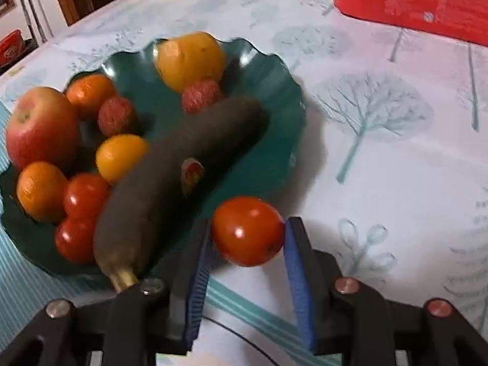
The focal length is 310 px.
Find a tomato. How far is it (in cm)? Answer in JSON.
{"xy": [248, 231], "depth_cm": 11.1}
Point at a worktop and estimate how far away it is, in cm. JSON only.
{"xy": [426, 150], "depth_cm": 19.2}
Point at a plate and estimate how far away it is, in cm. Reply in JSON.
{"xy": [277, 119], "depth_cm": 20.9}
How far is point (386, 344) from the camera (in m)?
0.055
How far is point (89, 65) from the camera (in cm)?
35.5
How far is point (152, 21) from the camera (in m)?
0.420
